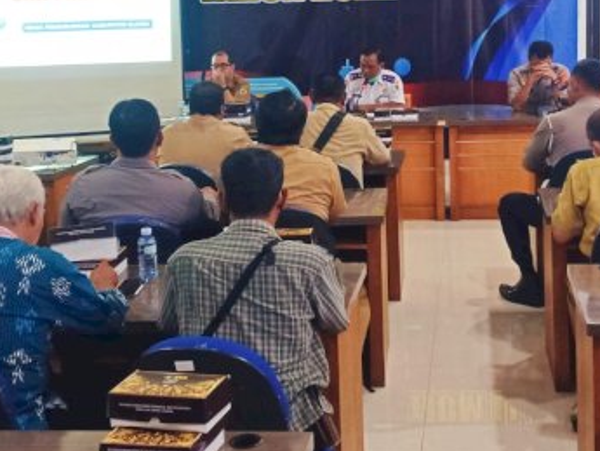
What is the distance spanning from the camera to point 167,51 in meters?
8.04

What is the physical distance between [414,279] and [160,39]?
10.7ft

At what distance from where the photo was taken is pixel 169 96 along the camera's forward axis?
8159mm

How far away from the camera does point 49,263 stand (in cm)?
252

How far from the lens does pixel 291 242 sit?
8.63ft

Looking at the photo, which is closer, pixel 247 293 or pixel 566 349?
pixel 247 293

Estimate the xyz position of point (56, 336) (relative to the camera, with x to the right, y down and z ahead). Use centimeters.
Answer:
(-72, 32, 310)

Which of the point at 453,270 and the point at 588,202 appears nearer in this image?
the point at 588,202

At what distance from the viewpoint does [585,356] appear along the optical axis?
291cm

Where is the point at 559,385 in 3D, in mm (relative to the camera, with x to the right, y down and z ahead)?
(1074, 661, 4170)

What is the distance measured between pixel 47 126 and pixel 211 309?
221 inches

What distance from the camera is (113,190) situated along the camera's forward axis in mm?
3744

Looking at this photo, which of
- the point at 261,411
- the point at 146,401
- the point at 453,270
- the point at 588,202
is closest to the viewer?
the point at 146,401

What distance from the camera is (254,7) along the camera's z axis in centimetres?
893

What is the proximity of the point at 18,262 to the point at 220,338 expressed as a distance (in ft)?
1.74

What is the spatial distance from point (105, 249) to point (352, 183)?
1.77 meters

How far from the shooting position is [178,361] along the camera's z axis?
2169mm

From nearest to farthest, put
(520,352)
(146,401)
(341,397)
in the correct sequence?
(146,401) → (341,397) → (520,352)

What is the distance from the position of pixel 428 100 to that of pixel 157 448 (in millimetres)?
7283

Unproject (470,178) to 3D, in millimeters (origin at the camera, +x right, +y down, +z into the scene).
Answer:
(1223, -335, 7166)

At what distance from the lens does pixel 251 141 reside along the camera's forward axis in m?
5.42

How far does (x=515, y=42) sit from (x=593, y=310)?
20.4 feet

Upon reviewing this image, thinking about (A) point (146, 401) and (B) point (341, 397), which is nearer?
(A) point (146, 401)
